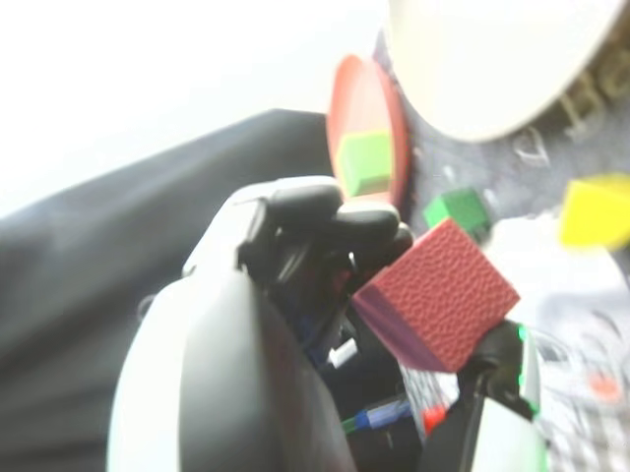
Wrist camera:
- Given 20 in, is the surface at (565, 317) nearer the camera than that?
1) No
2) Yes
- 2) Yes
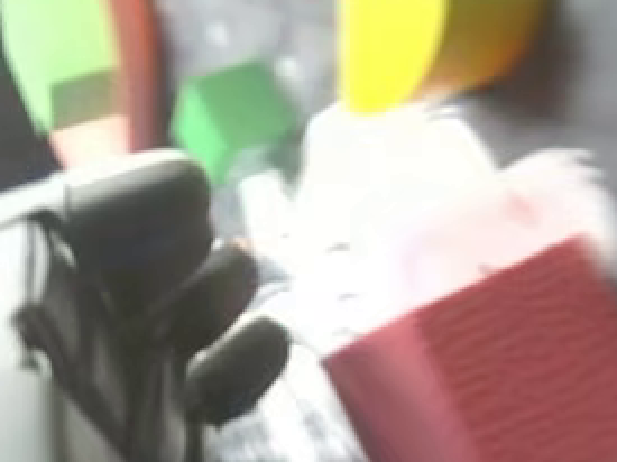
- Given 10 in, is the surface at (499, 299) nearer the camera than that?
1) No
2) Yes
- 2) Yes
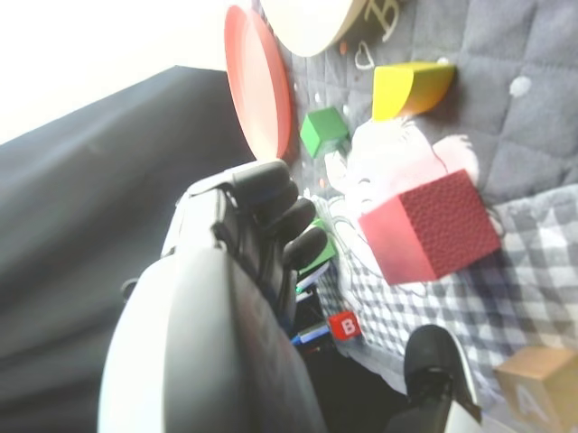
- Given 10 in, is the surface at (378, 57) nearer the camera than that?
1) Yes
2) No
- 1) Yes
